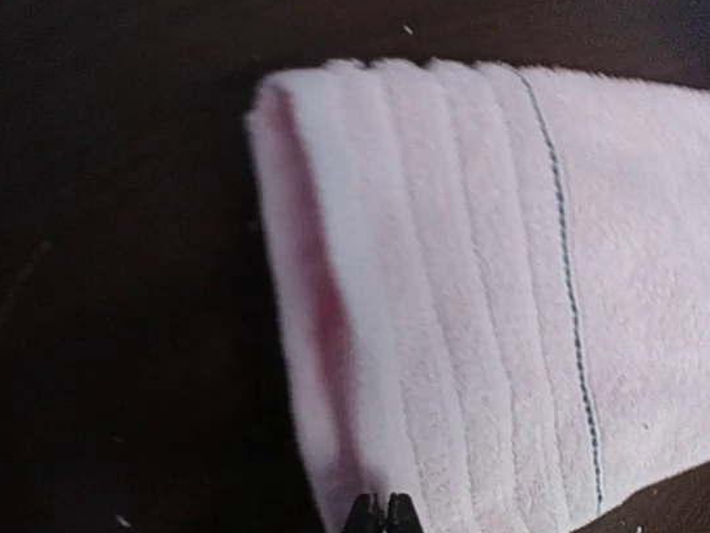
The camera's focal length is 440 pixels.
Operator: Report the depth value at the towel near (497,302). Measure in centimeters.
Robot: roughly 12.0 centimeters
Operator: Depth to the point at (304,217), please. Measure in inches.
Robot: roughly 4.3 inches
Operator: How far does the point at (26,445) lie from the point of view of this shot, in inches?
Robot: roughly 3.5 inches
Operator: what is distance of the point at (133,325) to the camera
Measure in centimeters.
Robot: roughly 10.1 centimeters
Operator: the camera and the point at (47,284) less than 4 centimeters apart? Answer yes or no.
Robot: no
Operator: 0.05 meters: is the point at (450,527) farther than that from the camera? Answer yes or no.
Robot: yes
